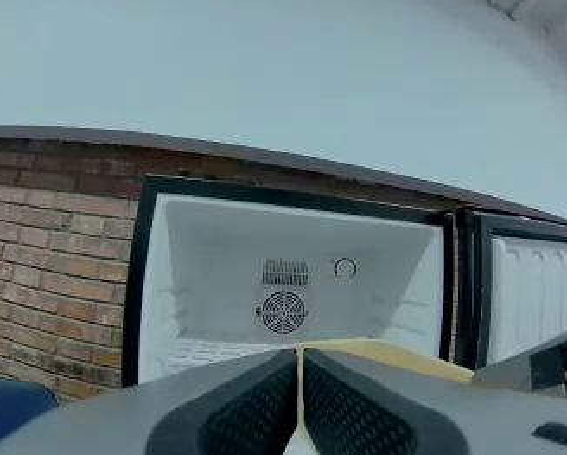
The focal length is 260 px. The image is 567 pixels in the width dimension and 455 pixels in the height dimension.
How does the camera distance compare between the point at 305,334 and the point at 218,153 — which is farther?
the point at 218,153

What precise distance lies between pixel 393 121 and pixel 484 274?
0.608 meters

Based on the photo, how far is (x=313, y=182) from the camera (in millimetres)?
797

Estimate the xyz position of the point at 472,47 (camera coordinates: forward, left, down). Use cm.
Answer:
(89.7, -88.2, -84.3)

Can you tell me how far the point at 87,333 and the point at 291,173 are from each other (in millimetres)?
767

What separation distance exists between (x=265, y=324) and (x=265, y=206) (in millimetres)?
281

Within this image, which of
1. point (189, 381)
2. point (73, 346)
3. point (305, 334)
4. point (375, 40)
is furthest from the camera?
point (375, 40)

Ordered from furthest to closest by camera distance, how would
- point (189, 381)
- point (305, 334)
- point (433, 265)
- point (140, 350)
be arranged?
point (305, 334), point (433, 265), point (140, 350), point (189, 381)

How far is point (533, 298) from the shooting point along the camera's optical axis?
0.291 m

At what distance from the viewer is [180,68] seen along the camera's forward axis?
2.099 feet

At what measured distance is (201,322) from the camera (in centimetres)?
47.9

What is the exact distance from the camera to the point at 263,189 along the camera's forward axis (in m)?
0.314

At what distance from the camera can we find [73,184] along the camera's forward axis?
0.673 metres

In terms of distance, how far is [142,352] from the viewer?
0.269 m

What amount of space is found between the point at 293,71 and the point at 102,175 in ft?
2.116

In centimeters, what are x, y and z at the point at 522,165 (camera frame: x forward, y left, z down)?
(85.2, -102.2, -26.0)

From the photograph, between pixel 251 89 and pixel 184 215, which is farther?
pixel 251 89

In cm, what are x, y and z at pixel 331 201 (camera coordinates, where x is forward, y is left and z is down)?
(32.5, -6.0, -3.3)

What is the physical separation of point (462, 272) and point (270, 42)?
797 mm

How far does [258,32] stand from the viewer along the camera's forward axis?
0.698 m

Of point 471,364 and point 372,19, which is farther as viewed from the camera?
point 372,19

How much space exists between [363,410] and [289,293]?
447 mm

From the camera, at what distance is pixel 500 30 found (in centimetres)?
99.4
